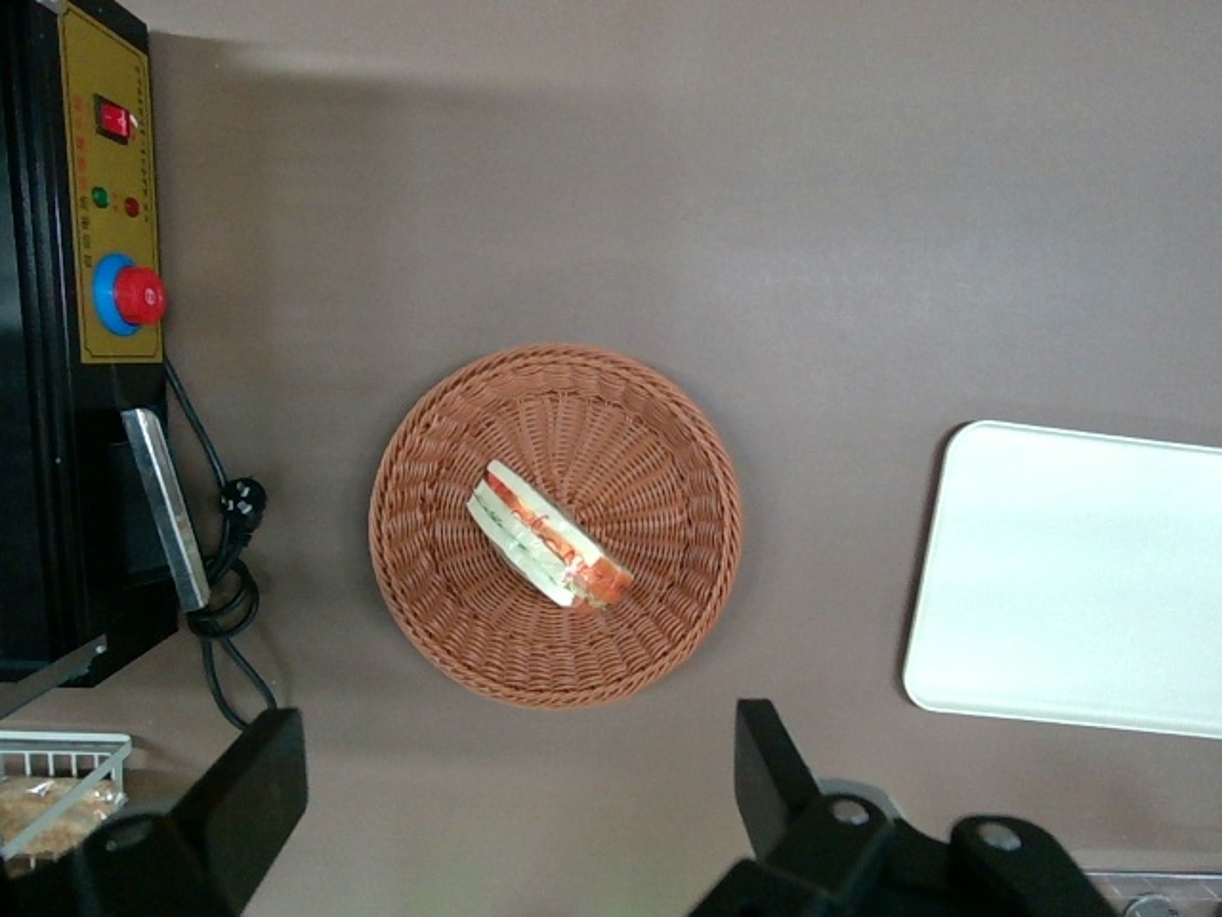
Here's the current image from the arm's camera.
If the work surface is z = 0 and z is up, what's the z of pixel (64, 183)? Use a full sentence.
Measured up from the work surface, pixel (64, 183) is at 12.6 cm.
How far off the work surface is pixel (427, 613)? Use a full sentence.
Measured up from the work surface, pixel (427, 613) is at 4.2 cm.
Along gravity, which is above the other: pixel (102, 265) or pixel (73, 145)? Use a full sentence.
Of pixel (102, 265) and pixel (73, 145), pixel (73, 145) is higher.
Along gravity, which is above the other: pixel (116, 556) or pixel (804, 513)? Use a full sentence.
Of pixel (116, 556) and pixel (804, 513), pixel (116, 556) is higher.
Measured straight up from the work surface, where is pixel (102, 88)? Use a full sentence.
Measured up from the work surface, pixel (102, 88) is at 8.1 cm.
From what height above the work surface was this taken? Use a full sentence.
The lens's height over the work surface is 62.9 cm.
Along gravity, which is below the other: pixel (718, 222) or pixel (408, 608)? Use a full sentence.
Of pixel (718, 222) and pixel (408, 608), pixel (718, 222) is lower.
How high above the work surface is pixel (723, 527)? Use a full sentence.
Measured up from the work surface, pixel (723, 527) is at 4.6 cm.
